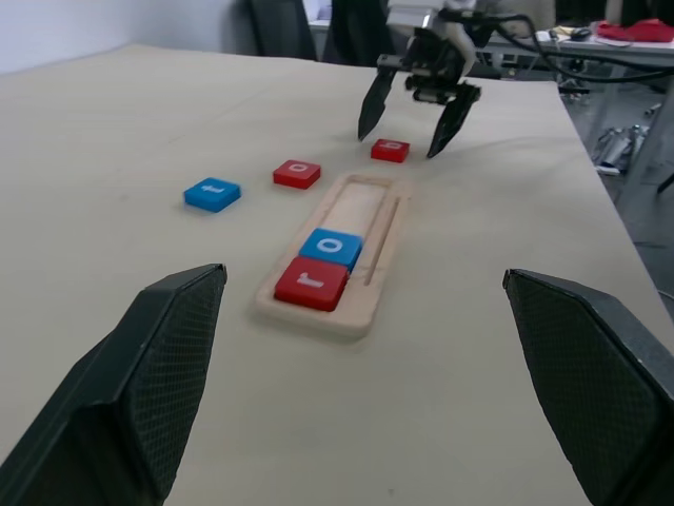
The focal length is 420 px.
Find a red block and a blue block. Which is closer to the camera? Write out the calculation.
Red block: at (312, 284), depth ≈ 22.2 cm
Blue block: at (214, 194), depth ≈ 31.1 cm
Comparison: 22.2 < 31.1
Closer to the camera: red block
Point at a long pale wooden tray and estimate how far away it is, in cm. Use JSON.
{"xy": [365, 206], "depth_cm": 32.2}
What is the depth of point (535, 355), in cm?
8.7
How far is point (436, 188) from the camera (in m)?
0.36
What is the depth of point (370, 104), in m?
0.41
